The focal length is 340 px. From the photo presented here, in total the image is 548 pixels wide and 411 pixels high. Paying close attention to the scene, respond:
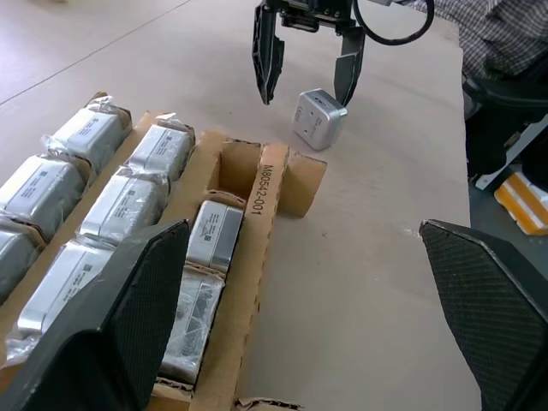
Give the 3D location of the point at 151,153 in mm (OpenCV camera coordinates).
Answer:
(-67, -29, 184)

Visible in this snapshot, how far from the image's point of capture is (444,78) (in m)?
0.41

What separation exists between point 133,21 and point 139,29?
0.054 ft

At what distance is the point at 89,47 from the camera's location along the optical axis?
1.011 feet

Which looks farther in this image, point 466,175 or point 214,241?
point 466,175

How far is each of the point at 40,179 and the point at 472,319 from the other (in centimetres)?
18.5

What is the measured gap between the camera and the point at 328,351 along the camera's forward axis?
175 millimetres

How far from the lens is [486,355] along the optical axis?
7.1cm

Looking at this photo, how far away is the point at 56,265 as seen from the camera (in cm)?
13.6

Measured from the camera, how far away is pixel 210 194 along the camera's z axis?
0.18 meters

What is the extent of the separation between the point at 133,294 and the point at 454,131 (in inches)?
14.21

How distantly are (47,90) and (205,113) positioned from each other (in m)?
0.12

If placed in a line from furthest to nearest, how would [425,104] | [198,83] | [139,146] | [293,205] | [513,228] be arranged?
[513,228]
[425,104]
[198,83]
[293,205]
[139,146]

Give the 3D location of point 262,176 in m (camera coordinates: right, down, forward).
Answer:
(-0.007, -0.018, 0.201)

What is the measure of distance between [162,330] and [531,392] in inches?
2.97

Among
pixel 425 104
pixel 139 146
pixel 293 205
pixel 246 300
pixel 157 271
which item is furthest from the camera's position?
pixel 425 104

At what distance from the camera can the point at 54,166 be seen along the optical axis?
0.17 meters

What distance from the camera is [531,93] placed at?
2.612 ft

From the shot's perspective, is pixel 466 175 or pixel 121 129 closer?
pixel 121 129

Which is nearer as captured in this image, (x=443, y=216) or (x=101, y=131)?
(x=101, y=131)

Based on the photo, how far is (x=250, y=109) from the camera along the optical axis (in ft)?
0.98

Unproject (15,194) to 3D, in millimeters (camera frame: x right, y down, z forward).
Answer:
(-119, -6, 154)

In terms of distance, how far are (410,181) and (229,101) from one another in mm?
171
